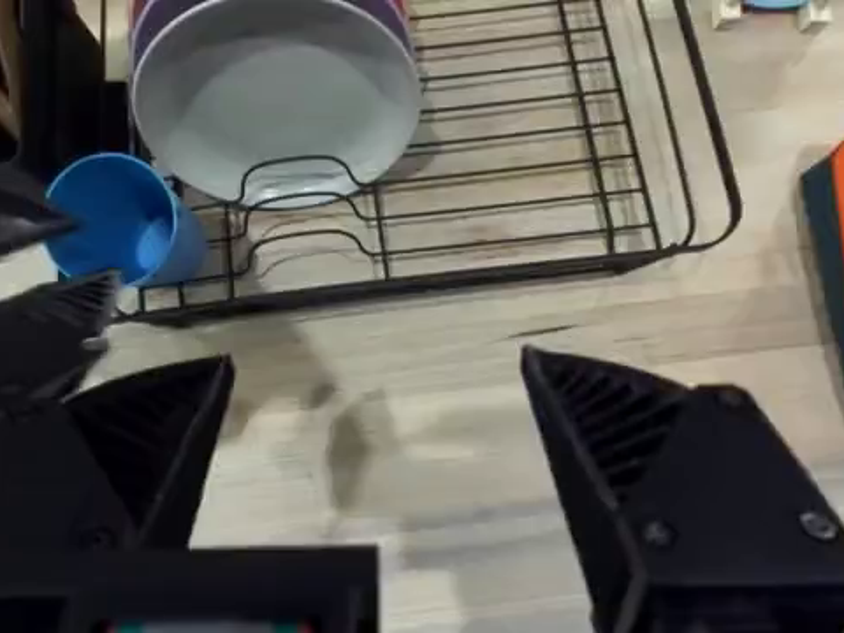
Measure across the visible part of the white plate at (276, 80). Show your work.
Real span: about 17.5 cm
Edges: (132, 103), (421, 103)
Span in the image = 421 - 132 = 289 px
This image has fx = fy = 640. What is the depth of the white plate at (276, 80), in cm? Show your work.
Distance = focal length * real span / span in the image = 640 * 17.5 / 289 = 38.8 cm
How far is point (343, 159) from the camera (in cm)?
45.5
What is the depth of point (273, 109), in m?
0.418
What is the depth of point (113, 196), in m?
0.403
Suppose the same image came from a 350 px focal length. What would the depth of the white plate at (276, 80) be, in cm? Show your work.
Distance = focal length * real span / span in the image = 350 * 17.5 / 289 = 21.2 cm
